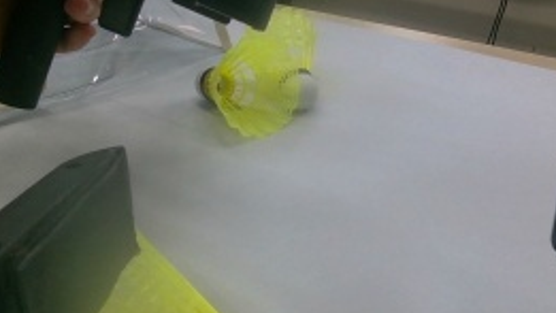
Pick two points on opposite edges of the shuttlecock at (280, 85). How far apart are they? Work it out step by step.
Physical span ~ 6.6 cm
Opposite edges: (240, 39), (302, 110)
Span in the image = sqrt((302 - 240)**2 + (110 - 39)**2) = 94 px
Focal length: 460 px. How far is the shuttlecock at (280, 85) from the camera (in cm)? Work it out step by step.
Distance from the camera = focal length * physical span / span in the image = 460 * 6.6 / 94 = 32.3 cm
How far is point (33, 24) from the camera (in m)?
0.230
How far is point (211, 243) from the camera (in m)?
0.215
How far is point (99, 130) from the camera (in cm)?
31.2
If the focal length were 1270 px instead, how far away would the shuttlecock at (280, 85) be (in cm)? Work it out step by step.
Distance from the camera = focal length * physical span / span in the image = 1270 * 6.6 / 94 = 89.2 cm
